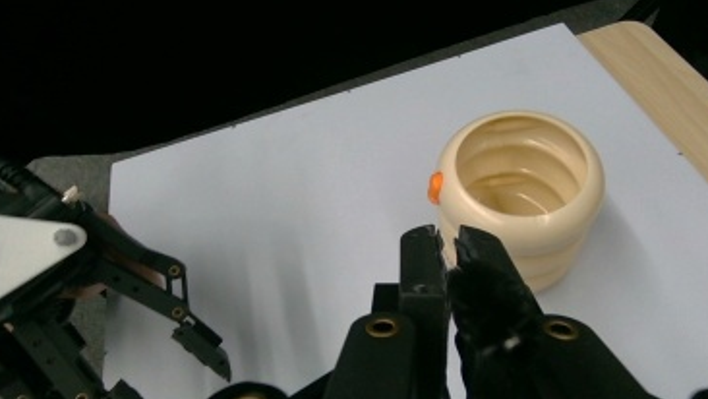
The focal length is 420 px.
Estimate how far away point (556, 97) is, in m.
0.409
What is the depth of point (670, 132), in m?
0.404
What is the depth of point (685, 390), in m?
0.269
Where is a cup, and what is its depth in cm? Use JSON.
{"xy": [517, 179], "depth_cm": 32.8}
